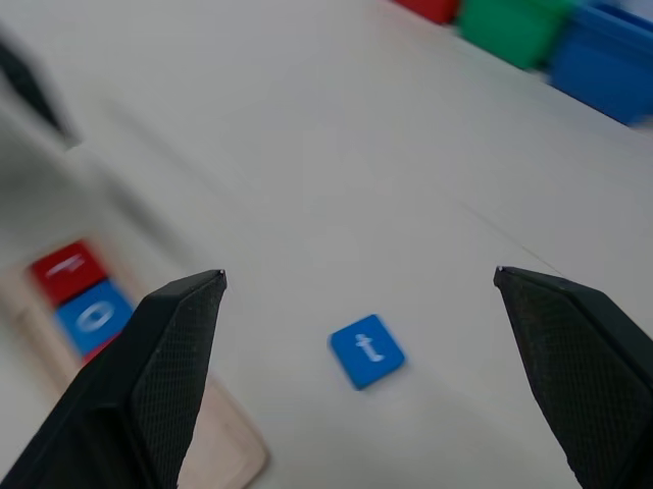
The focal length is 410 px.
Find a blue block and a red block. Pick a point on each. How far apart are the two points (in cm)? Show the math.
Blue block: pixel (368, 354), depth: about 21.0 cm
Red block: pixel (66, 272), depth: about 20.1 cm
Gap across the image: about 15.8 cm
Depth gap = 21.0 - 20.1 = 0.9 cm
Straight-line distance = sqrt(gap across the image^2 + depth gap^2) = sqrt(15.8^2 + 0.9^2) = 15.8 cm
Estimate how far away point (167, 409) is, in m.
0.07
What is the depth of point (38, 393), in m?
0.18
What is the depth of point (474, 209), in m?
0.30
